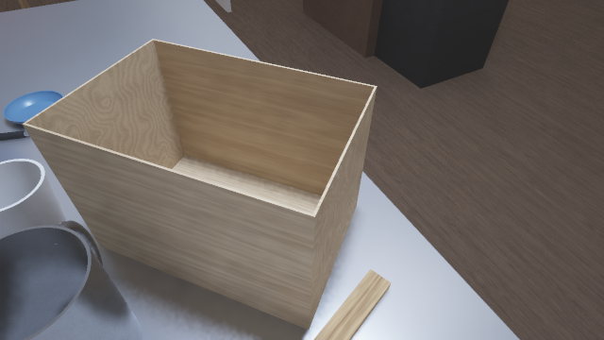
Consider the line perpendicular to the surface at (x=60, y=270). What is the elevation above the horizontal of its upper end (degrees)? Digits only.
0

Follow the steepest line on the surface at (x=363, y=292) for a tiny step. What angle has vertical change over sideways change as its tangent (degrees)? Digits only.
0

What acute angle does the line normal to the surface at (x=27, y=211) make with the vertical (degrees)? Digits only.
83

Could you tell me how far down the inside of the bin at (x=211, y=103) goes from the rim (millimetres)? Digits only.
165

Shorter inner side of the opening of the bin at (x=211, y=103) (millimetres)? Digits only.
158

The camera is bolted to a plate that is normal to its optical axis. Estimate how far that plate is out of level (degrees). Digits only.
46

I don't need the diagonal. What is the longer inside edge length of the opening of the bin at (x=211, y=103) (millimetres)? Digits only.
241

